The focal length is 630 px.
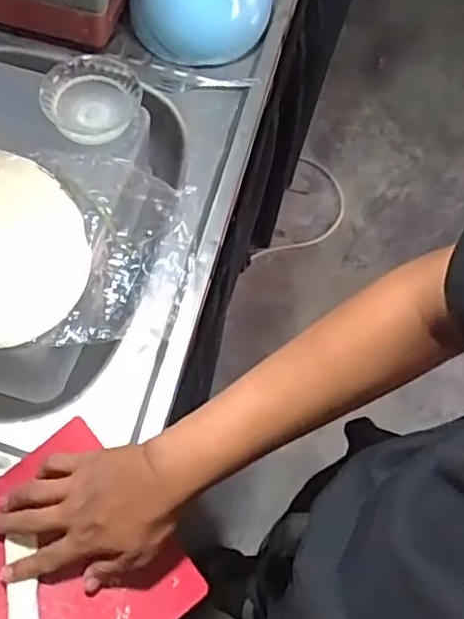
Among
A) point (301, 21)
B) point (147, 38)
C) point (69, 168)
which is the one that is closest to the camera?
point (69, 168)

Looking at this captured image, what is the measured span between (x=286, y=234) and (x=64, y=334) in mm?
1194

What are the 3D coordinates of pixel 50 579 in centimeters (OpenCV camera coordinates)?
(-15.4, 22.7, 52.6)

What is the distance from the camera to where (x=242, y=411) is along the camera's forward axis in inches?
18.62

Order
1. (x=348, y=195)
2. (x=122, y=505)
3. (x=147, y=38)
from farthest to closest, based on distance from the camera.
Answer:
(x=348, y=195), (x=147, y=38), (x=122, y=505)

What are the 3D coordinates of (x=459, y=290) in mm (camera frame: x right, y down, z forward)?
(134, -13, 408)

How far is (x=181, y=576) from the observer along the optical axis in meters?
0.54

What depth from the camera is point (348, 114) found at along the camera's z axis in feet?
6.38

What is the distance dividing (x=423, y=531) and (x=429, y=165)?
5.598 ft

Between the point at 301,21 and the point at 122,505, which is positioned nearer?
the point at 122,505

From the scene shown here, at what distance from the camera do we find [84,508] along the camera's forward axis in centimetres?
50.6

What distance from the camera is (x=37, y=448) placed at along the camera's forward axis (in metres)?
0.57

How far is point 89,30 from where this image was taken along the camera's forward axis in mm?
748

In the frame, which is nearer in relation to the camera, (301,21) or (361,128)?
(301,21)

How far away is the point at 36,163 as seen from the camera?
648 millimetres

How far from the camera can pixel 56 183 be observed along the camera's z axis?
0.64 meters

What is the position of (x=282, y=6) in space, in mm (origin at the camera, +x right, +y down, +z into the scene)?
(65, -406, 845)

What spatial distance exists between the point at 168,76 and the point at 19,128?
0.20 meters

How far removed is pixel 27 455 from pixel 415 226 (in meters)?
1.48

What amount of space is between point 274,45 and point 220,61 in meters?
0.07

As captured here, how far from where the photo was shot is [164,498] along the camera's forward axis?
479 millimetres

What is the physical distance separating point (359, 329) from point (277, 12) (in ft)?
1.82
